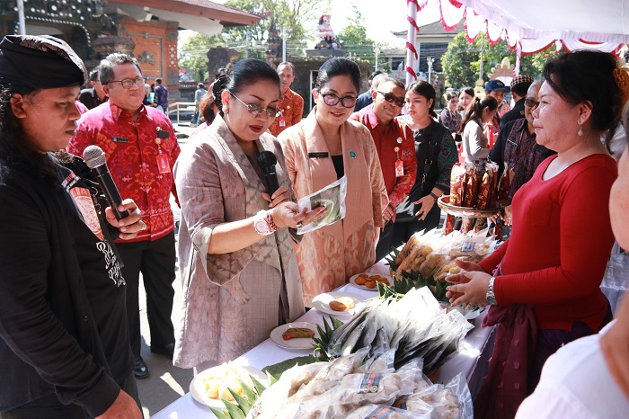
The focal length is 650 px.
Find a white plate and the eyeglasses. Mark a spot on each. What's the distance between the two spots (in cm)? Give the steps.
White plate: at (217, 402), depth ≈ 159.9 cm
Eyeglasses: at (258, 108), depth ≈ 185.1 cm
Gap in the image plane ≈ 76.9 cm
Depth gap = 185.1 − 159.9 = 25.2 cm
Total distance = √(gap in the image plane² + depth gap²) = √(76.9² + 25.2²) = 80.9 cm
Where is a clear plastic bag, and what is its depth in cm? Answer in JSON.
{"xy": [327, 201], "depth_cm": 177.8}
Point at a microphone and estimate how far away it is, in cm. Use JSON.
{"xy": [104, 178], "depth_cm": 161.6}
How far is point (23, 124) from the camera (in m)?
1.433
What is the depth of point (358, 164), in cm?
247.3
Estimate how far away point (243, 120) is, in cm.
186.2
